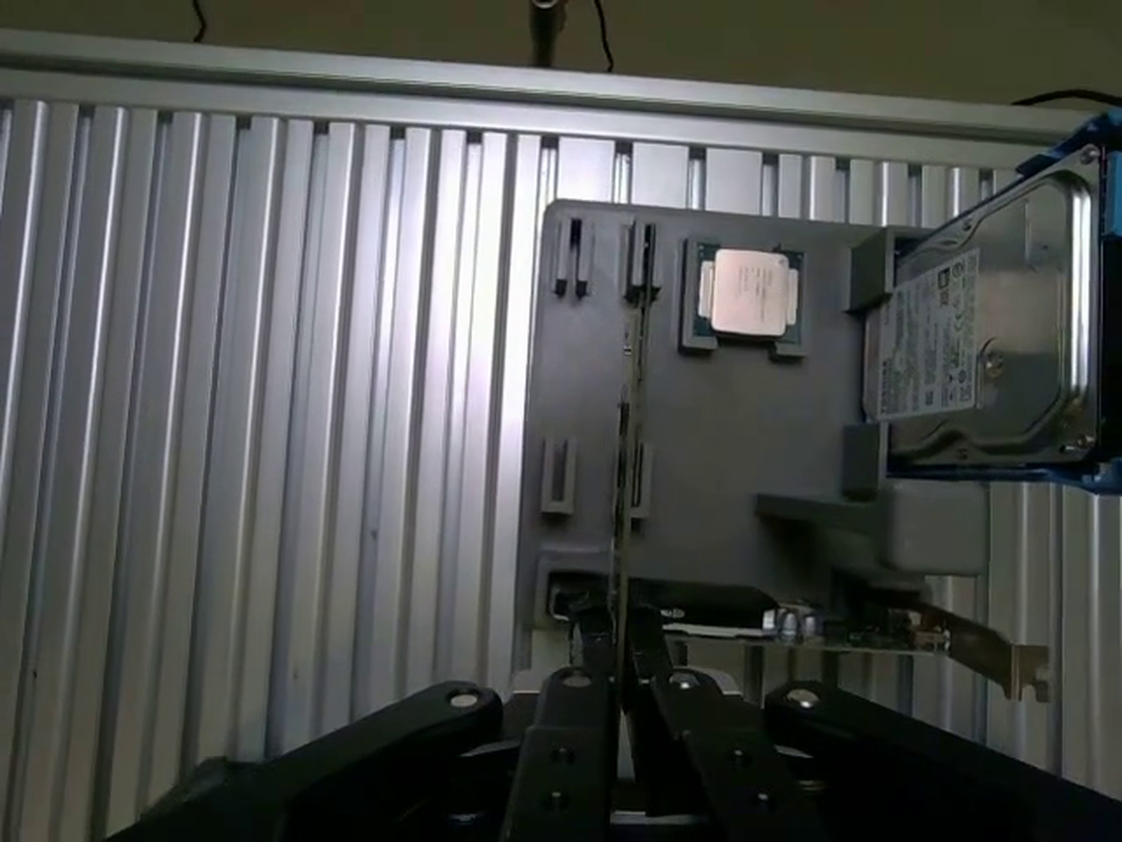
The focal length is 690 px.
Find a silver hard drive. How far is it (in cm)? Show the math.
Pixel: (984, 337)
Edge pixels: (981, 204), (981, 463)
Span in pixels = 463 − 204 = 259 px
Actual span ≈ 10.0 cm
Depth = focal length × actual span ÷ span in pixels = 690 × 10.0 ÷ 259 = 26.6 cm
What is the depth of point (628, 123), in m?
0.363
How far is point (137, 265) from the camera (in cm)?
34.5
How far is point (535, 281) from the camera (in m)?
0.355
